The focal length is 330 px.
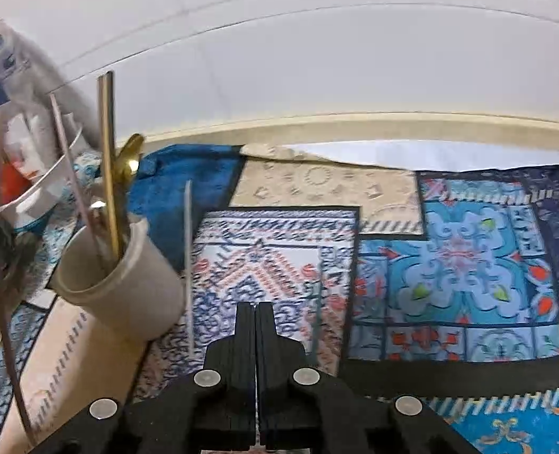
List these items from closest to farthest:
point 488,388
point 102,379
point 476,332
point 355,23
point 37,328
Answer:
point 488,388 → point 476,332 → point 102,379 → point 355,23 → point 37,328

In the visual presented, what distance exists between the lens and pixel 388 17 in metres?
0.265

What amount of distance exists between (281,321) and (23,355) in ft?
1.063

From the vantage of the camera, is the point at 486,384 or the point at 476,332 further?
the point at 476,332

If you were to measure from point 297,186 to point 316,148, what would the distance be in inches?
2.03

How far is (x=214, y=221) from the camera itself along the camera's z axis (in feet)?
1.175

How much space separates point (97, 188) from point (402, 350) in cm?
29.1

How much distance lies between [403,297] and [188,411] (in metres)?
0.224

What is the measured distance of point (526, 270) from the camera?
0.760 ft

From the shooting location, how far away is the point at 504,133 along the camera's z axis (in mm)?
307

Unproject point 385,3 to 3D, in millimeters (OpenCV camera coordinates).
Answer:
(109, -217, 254)

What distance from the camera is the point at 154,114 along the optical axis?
0.417 m

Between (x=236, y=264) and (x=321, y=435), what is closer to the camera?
(x=321, y=435)

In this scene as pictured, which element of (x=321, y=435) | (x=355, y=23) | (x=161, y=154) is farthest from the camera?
(x=161, y=154)

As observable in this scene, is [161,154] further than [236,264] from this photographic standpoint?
Yes

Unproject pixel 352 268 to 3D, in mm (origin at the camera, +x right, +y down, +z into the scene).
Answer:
(65, 36, 281)

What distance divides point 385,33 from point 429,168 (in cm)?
15.3

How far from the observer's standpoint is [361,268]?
0.279m

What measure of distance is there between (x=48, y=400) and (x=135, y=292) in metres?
0.186

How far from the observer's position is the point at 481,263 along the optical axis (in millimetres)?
250

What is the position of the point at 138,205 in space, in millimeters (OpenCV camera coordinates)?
(-190, -30, 412)

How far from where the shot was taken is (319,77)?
33.8 cm

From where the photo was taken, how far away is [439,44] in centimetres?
27.1
